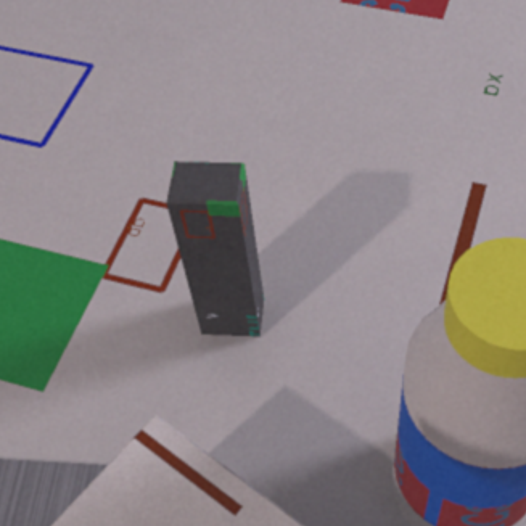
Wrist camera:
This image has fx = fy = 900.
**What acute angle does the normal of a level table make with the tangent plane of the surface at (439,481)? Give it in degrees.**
0

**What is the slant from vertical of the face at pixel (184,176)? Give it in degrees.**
90

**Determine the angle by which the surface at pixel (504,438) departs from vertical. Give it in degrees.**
23

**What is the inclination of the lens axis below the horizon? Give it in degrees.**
55

